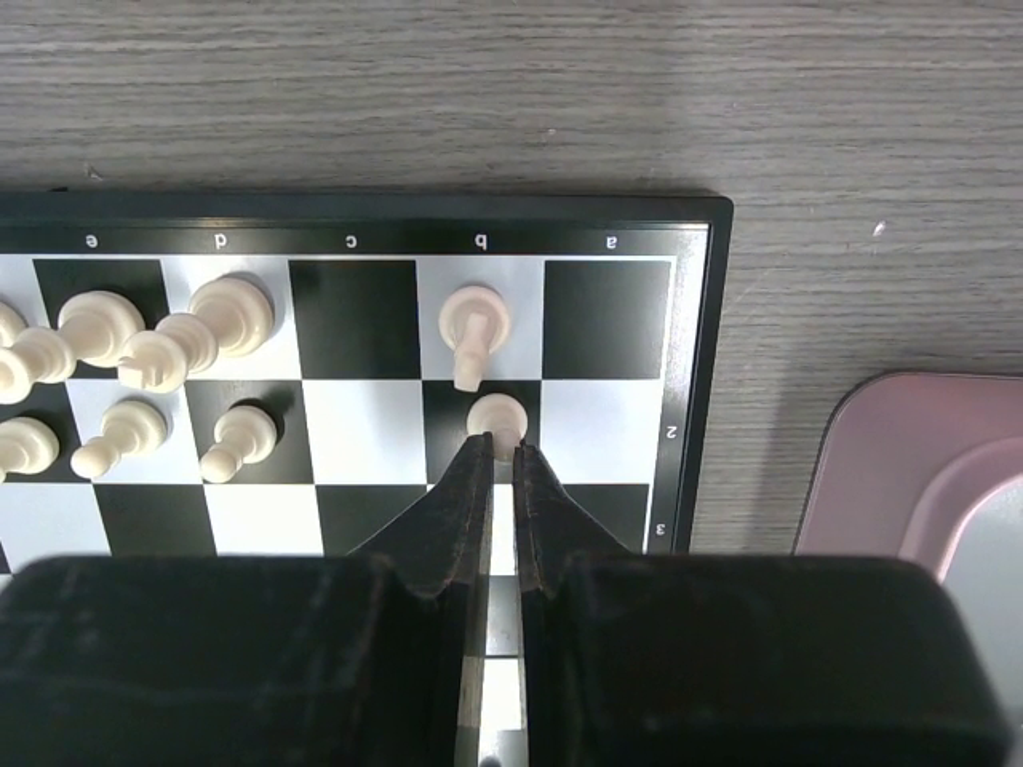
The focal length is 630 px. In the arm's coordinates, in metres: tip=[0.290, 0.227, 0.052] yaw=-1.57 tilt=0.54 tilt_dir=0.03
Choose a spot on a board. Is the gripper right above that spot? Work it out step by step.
Board: at (609, 283)
Going straight down, the gripper lands at: (503, 447)
Offset right in the picture ≈ 0.026 m
Offset up in the picture ≈ 0.038 m
Picture right, in the arm's axes = (cos(yaw), sin(yaw)) = (cos(-1.57), sin(-1.57)) = (0.001, -1.000)
Picture up, in the arm's axes = (-sin(yaw), cos(yaw)) = (1.000, 0.001)
Move = offset right × picture right + offset up × picture up = 0.026 × (0.001, -1.000) + 0.038 × (1.000, 0.001) = (0.038, -0.026) m
Target = tip + move = (0.290, 0.227) + (0.038, -0.026) = (0.328, 0.201) m
Length of the move = √(0.038² + (-0.026)²) = 0.046 m
Lined up (within 0.02 m)? 0.046 ≥ 0.02, so no
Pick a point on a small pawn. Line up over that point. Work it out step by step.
Small pawn: at (243, 432)
Going straight down, the gripper lands at: (503, 447)
Offset right in the picture ≈ -0.067 m
Offset up in the picture ≈ 0.001 m
Picture right, in the arm's axes = (cos(yaw), sin(yaw)) = (cos(-1.57), sin(-1.57)) = (0.001, -1.000)
Picture up, in the arm's axes = (-sin(yaw), cos(yaw)) = (1.000, 0.001)
Move = offset right × picture right + offset up × picture up = -0.067 × (0.001, -1.000) + 0.001 × (1.000, 0.001) = (0.001, 0.067) m
Target = tip + move = (0.290, 0.227) + (0.001, 0.067) = (0.291, 0.294) m
Length of the move = √(0.001² + 0.067²) = 0.067 m
Lined up before the move (within 0.02 m)? 0.067 ≥ 0.02, so no
